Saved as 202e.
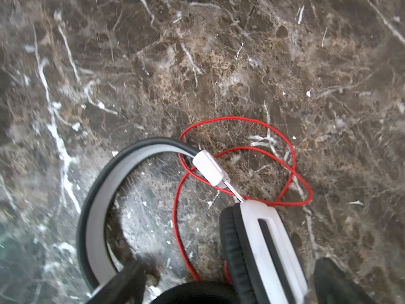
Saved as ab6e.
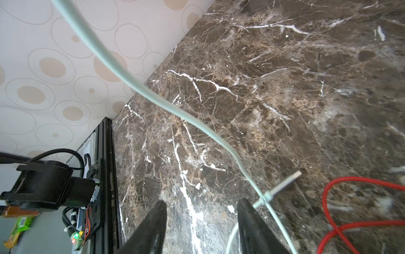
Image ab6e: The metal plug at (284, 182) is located 0.13 m from the end effector's fingertips.
